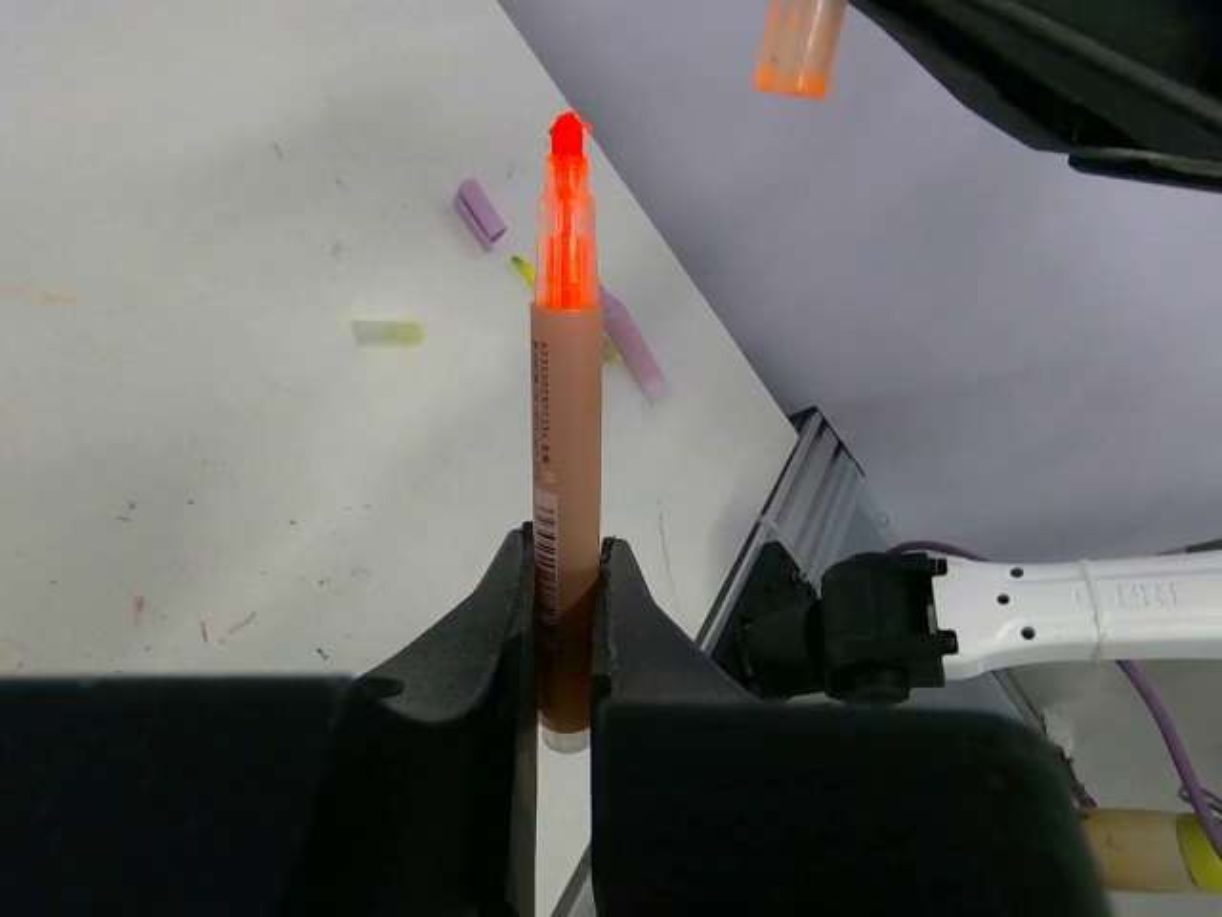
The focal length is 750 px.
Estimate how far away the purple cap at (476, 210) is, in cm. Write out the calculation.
Physical size ≈ 4.2 cm
Edges: (460, 186), (496, 240)
Size in the image = √((496 - 460)² + (240 - 186)²) = 65 px
Depth = focal length · physical size / size in the image = 750 · 4.2 / 65 = 48.5 cm
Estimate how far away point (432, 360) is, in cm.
44.4
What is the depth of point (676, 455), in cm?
57.4
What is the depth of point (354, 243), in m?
0.43
